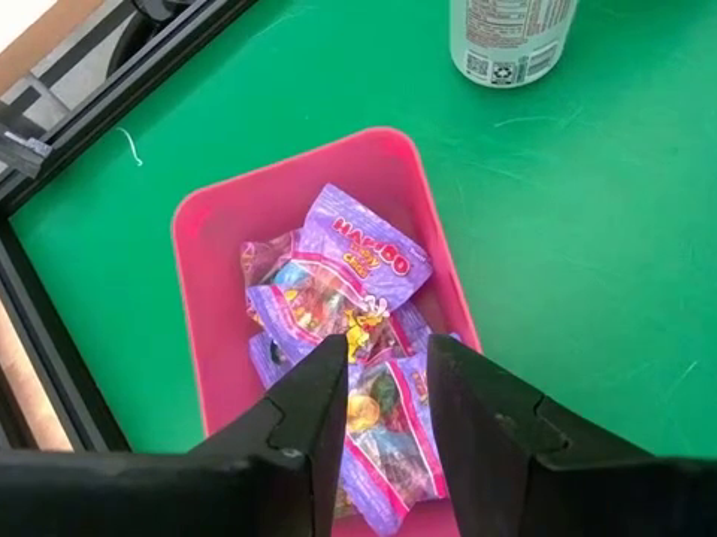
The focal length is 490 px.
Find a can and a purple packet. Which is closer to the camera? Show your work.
Can: pixel (507, 32), depth ≈ 23.9 cm
Purple packet: pixel (390, 469), depth ≈ 20.6 cm
Depths: 20.6 < 23.9
Closer to the camera: purple packet
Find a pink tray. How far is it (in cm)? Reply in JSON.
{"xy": [251, 208], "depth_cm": 25.9}
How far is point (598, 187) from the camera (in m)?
0.26
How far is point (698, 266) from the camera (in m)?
0.24
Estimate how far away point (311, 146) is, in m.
0.31
